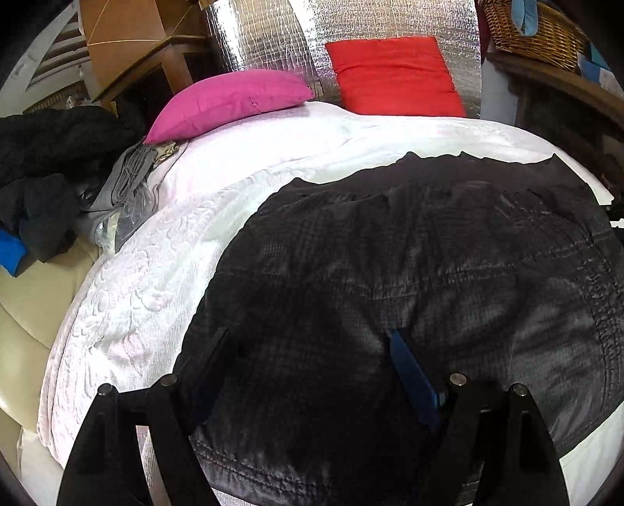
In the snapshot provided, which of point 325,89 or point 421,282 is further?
point 325,89

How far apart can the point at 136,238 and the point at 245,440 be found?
18.71 inches

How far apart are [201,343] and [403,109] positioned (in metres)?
0.718

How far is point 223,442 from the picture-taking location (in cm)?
8.1

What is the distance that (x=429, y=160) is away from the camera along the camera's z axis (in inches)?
10.48

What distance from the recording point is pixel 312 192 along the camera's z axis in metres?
0.247

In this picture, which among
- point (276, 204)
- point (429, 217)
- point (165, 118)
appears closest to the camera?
point (429, 217)

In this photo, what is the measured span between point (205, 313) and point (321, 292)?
81 millimetres

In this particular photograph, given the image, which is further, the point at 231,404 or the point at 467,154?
the point at 467,154

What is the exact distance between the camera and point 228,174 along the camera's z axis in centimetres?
46.9

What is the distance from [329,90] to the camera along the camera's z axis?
759 mm

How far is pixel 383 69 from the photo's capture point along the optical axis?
1.871 ft

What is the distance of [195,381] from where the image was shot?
0.223 ft

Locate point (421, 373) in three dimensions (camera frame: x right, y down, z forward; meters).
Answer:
(0.040, 0.043, 0.072)

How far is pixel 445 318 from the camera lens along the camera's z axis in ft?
0.336

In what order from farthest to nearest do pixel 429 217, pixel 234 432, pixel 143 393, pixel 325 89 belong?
pixel 325 89, pixel 429 217, pixel 234 432, pixel 143 393

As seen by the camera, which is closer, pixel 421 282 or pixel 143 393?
pixel 143 393

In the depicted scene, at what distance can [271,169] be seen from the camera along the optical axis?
0.417m

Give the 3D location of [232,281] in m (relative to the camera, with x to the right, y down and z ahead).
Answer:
(-0.057, 0.020, 0.164)

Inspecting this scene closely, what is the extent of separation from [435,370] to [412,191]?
15.1 cm

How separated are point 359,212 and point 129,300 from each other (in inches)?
12.31

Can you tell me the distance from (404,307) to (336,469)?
87mm

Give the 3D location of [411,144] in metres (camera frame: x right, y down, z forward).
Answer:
(0.182, -0.201, 0.384)
